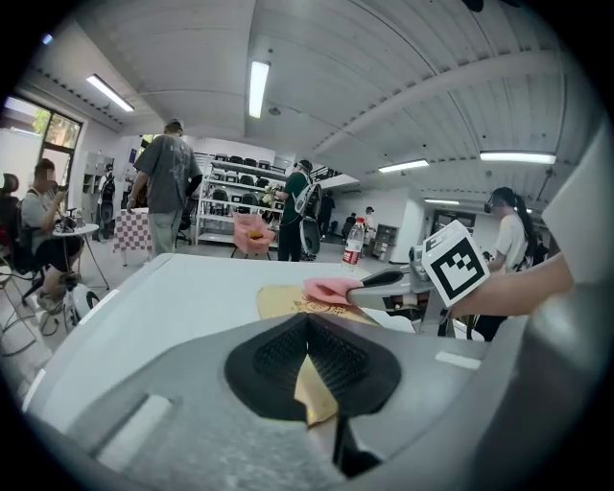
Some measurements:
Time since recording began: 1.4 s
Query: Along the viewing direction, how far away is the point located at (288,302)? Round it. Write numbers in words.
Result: Twenty-four centimetres
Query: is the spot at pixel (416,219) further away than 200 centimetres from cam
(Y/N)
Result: Y
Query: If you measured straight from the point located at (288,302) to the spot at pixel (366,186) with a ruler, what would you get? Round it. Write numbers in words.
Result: Six hundred five centimetres
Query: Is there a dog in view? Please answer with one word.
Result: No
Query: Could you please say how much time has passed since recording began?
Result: 1.4 s
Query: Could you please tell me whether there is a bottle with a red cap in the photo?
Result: Yes, a bottle with a red cap is standing on the white surface.
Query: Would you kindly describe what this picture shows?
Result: A wide-angle view from a gripper shows a white table with a pink cloth-like item and a bottle, with several people and shelves in a bright room behind it.
